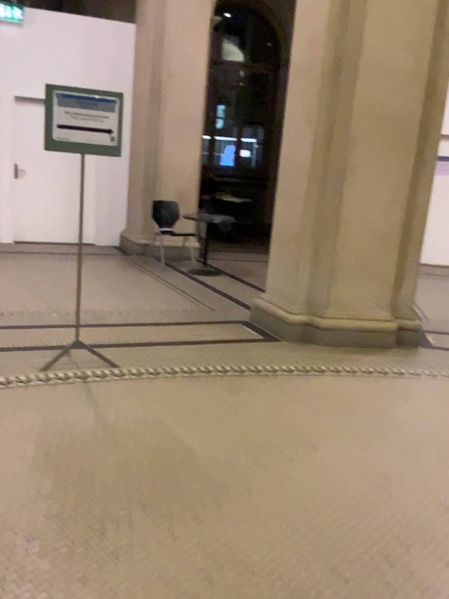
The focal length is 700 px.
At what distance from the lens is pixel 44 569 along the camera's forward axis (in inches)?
97.7

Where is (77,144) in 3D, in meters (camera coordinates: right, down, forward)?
(-0.94, -0.99, 4.49)

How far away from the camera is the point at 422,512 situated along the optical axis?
3138 mm

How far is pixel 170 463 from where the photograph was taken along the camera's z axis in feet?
11.2

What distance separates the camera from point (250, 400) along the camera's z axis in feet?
14.5

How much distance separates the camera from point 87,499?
118 inches

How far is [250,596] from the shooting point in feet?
7.97

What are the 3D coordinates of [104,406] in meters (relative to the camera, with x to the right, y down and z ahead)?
(-0.71, 0.64, 4.11)

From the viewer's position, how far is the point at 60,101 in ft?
14.6

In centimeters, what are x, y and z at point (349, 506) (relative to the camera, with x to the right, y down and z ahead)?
(56, 93, 313)

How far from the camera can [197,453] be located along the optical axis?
3.54m

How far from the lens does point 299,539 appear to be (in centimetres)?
282
